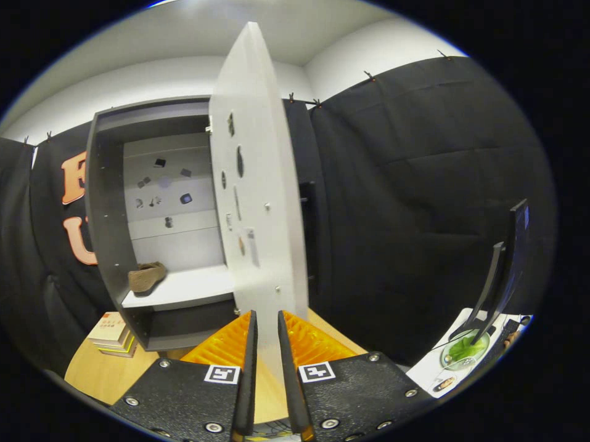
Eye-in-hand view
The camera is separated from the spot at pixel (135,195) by 572 mm.
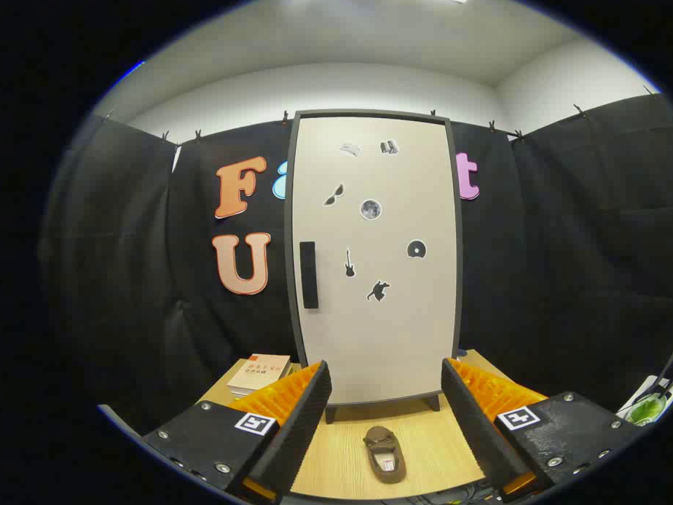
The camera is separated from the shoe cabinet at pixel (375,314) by 419 mm.
